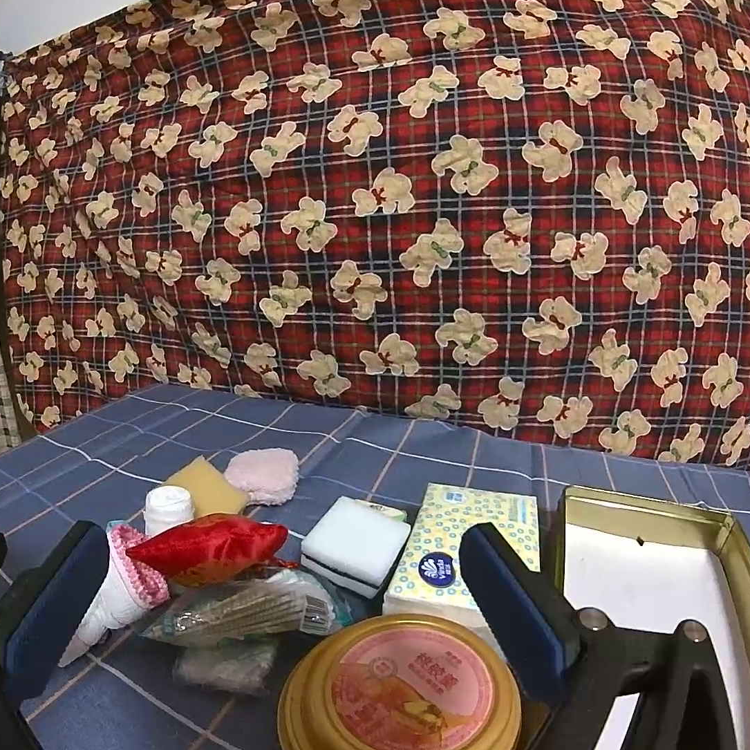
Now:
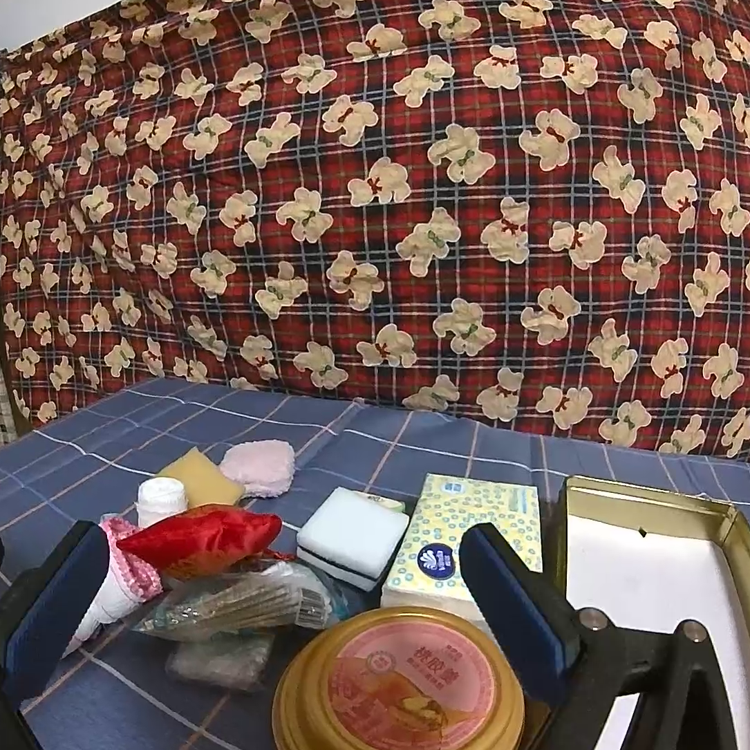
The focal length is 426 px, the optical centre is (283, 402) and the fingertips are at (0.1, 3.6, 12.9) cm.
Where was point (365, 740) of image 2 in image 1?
[367, 743]
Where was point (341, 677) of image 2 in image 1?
[344, 682]
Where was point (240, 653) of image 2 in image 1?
[245, 659]
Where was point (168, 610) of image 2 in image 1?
[175, 617]
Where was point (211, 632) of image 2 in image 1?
[217, 638]
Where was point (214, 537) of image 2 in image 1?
[222, 546]
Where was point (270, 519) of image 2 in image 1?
[276, 529]
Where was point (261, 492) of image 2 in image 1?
[266, 500]
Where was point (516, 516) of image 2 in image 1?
[515, 525]
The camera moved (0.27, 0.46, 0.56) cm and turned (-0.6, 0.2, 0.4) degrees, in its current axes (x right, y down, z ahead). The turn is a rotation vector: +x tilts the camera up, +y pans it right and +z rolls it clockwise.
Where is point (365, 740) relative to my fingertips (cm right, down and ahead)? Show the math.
Same point in image 1: (367, 743)
Lens distortion: too large to triangulate
Estimated depth ≈ 12.4 cm
Right of the camera ≈ 3.2 cm
Down from the camera ≈ 13.1 cm
From the fingertips = (right, down, depth) - fingertips = (3.2, 13.1, 12.4) - (0.1, 3.6, 12.9) = (3.1, 9.5, -0.5) cm
Between the fingers? no
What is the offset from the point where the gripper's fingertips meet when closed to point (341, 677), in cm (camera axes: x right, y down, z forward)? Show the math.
Same point in image 1: (344, 682)
Lens distortion: too large to triangulate
Estimated depth ≈ 15.6 cm
Right of the camera ≈ 2.6 cm
Down from the camera ≈ 12.0 cm
From the fingertips = (right, down, depth) - fingertips = (2.6, 12.0, 15.6) - (0.1, 3.6, 12.9) = (2.5, 8.4, 2.7) cm
Between the fingers? no
